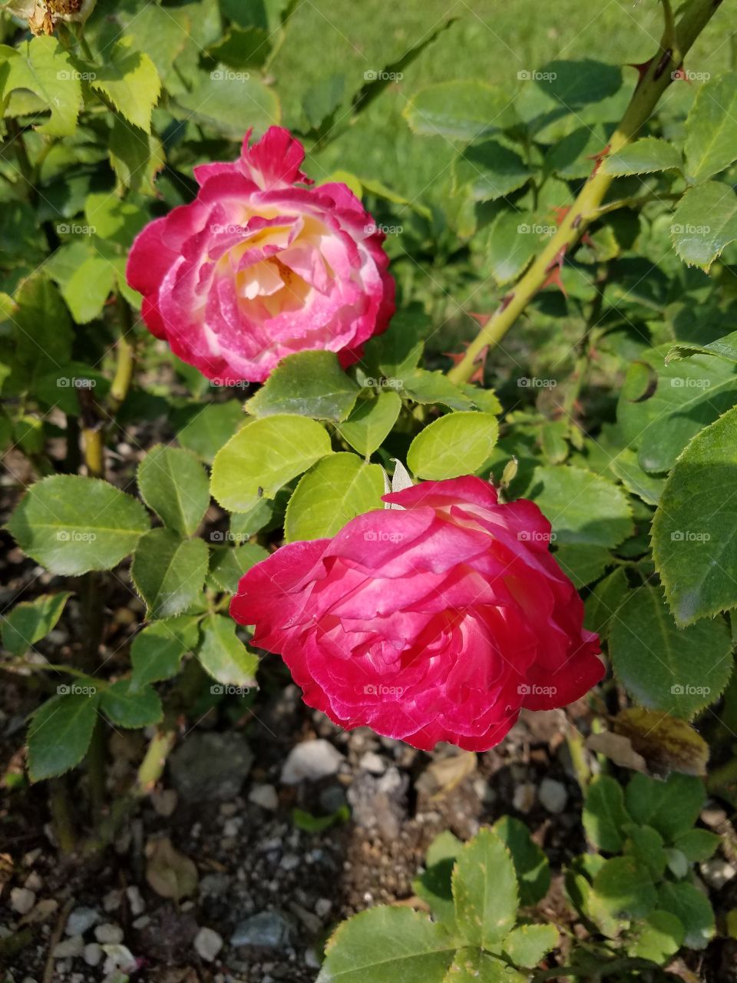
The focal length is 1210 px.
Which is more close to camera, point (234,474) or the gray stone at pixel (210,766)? point (234,474)
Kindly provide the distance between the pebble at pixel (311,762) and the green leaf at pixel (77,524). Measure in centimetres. 16.2 centimeters
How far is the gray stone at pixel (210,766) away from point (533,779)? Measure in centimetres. 13.4 centimeters
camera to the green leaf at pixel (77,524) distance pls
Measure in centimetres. 40.1 centimeters
